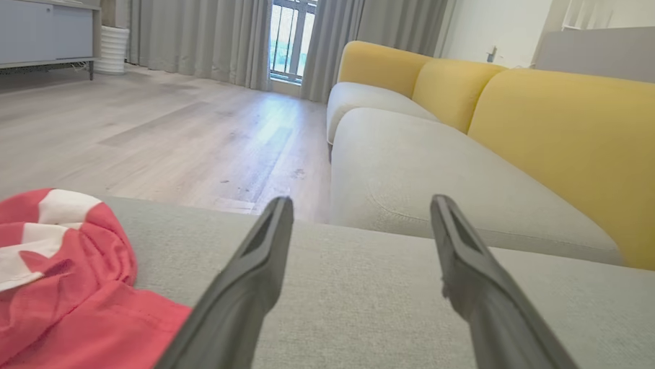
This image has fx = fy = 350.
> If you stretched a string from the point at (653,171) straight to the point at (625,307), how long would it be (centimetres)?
50.1
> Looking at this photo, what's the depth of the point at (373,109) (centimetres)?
153.5
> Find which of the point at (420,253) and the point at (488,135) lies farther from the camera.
point at (488,135)
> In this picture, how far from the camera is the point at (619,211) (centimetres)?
73.1
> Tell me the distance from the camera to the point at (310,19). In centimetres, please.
360.8
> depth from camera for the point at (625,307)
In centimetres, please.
35.8
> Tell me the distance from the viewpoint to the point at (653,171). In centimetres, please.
67.0
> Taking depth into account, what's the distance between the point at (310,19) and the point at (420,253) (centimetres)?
367.0
